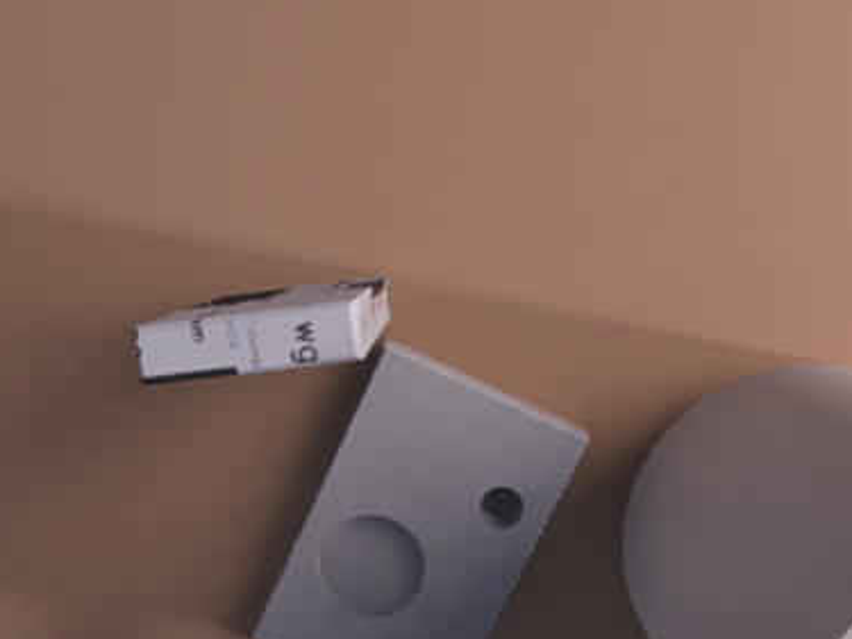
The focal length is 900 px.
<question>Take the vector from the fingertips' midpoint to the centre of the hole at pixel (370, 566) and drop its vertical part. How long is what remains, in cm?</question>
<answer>1.7</answer>
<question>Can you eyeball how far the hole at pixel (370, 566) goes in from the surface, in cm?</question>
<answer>0.3</answer>
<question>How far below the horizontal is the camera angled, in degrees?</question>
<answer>84</answer>
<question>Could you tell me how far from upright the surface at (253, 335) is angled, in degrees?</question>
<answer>90</answer>
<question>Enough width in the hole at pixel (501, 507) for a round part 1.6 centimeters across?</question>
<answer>no</answer>
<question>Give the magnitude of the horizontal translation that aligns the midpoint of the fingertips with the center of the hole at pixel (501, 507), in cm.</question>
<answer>1.4</answer>
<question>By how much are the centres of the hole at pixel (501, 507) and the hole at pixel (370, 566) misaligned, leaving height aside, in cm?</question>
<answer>3.0</answer>
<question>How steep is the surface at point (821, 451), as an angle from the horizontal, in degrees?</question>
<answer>90</answer>
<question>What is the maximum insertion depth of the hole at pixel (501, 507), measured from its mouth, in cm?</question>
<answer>0.7</answer>
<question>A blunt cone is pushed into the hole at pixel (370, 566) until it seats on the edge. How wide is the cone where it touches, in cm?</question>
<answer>2.3</answer>
